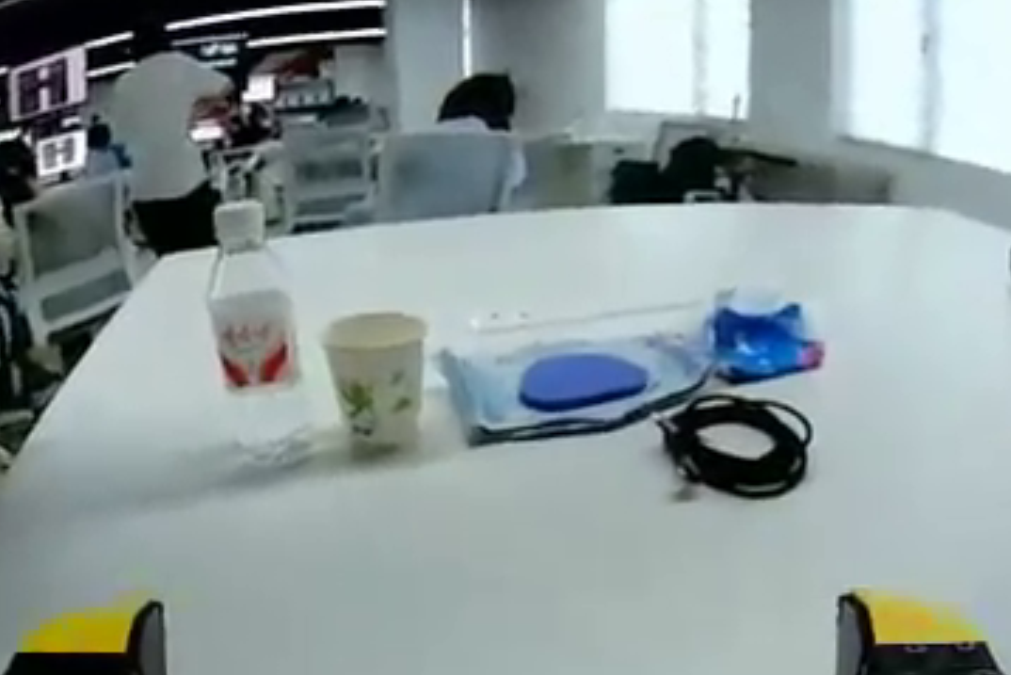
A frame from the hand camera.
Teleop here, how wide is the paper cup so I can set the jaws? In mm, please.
60 millimetres
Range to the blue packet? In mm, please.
535 millimetres
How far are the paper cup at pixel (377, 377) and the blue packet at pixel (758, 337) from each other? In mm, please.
365 millimetres
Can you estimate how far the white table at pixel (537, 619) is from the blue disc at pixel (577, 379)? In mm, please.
243 millimetres
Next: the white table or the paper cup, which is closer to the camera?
the white table
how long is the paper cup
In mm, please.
102 millimetres
